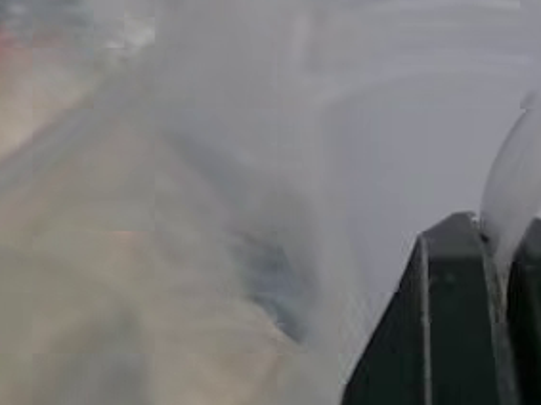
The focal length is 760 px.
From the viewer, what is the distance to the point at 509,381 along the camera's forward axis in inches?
2.57

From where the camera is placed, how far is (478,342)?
6.6cm

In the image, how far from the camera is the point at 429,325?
0.070m

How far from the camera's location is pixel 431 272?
0.242 feet

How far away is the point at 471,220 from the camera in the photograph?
83 mm
